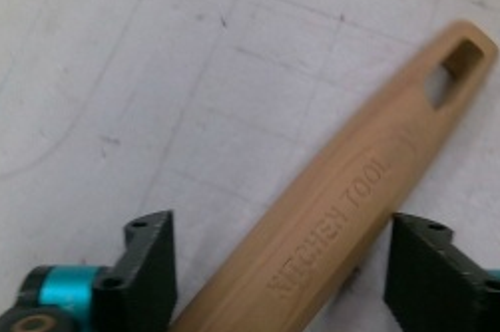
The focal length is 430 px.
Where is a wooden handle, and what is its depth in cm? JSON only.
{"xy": [259, 301], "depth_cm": 8.4}
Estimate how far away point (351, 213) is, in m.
0.10
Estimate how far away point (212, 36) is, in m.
0.12
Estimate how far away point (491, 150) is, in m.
0.12
